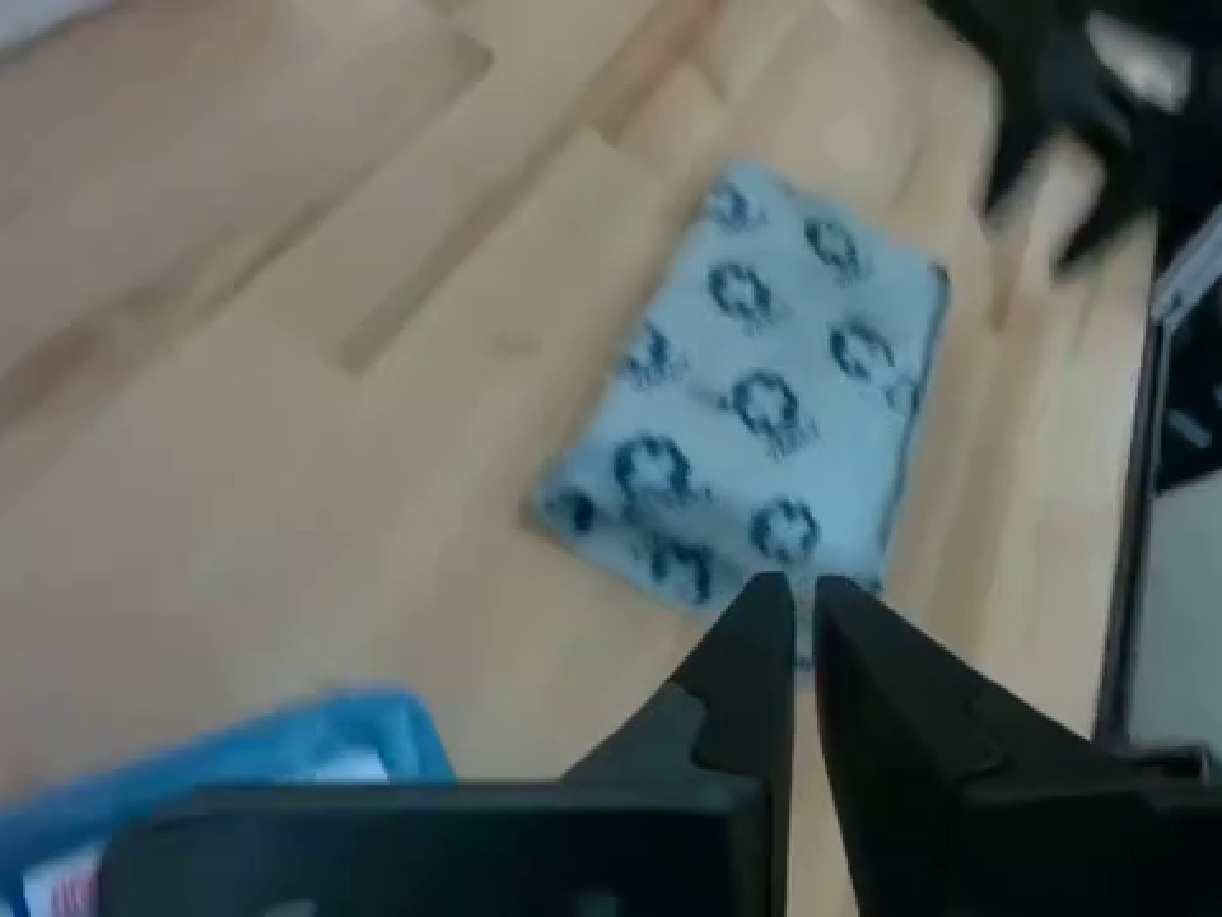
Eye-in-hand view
- Give your best guess for how wide the patterned pouch seen at [726, 480] is. Report lengths in centimeters.
= 11.7
- How much distance separates the camera from the patterned pouch seen at [726, 480] (centimeters)?
= 28.8
